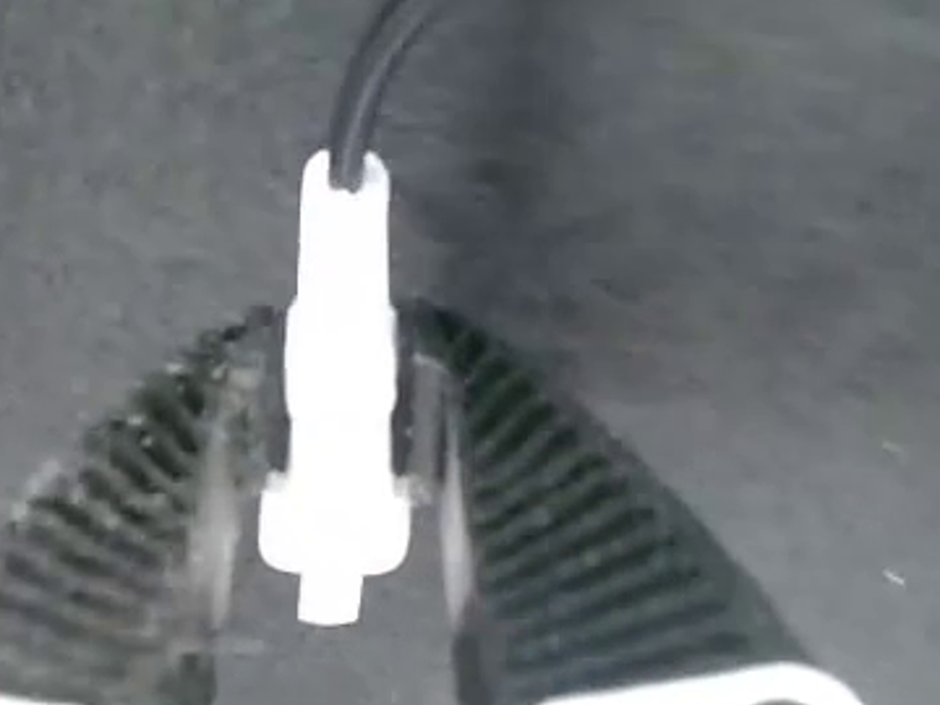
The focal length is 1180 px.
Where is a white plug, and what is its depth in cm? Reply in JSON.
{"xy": [338, 513], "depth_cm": 12.0}
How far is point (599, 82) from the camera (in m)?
0.126
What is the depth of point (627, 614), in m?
0.086
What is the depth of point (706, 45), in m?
0.122
